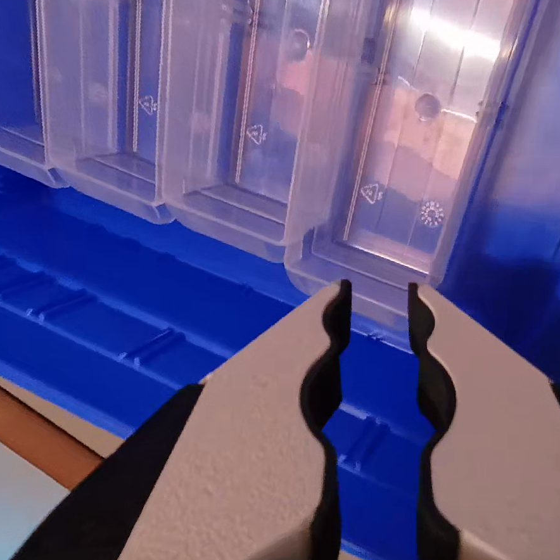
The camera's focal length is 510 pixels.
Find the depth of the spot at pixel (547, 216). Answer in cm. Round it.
18 centimeters.

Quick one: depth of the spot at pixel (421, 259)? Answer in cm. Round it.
21 centimeters.

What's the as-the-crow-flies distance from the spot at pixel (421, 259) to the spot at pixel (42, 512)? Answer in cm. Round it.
34 centimeters.

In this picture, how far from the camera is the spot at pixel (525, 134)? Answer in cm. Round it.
18 centimeters.

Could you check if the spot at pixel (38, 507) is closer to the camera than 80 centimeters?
Yes.

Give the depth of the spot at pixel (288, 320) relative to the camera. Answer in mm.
117 millimeters.

